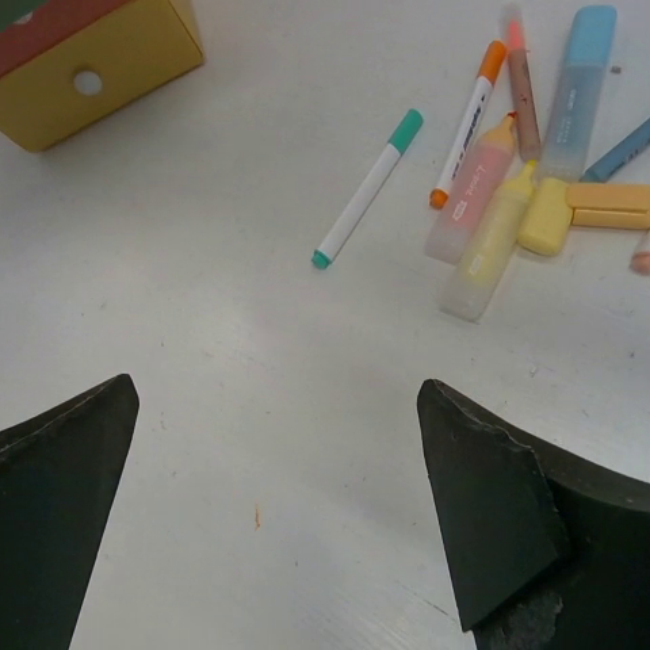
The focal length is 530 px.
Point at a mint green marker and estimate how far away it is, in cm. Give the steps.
Pixel: (401, 138)
Edges: (316, 267), (419, 112)
Span in the image = sqrt((419 - 316)^2 + (267 - 112)^2) = 186 px
True span ≈ 12.5 cm
Depth = focal length * true span / span in the image = 530 * 12.5 / 186 = 35.6 cm
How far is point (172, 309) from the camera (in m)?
0.37
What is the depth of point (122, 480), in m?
0.34
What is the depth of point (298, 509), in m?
0.30
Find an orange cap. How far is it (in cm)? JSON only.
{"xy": [494, 57], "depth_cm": 34.2}
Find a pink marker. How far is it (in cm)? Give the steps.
Pixel: (489, 159)
Edges: (439, 259), (512, 113)
Span in the image = sqrt((512 - 439)^2 + (259 - 113)^2) = 163 px
True span ≈ 10.3 cm
Depth = focal length * true span / span in the image = 530 * 10.3 / 163 = 33.5 cm
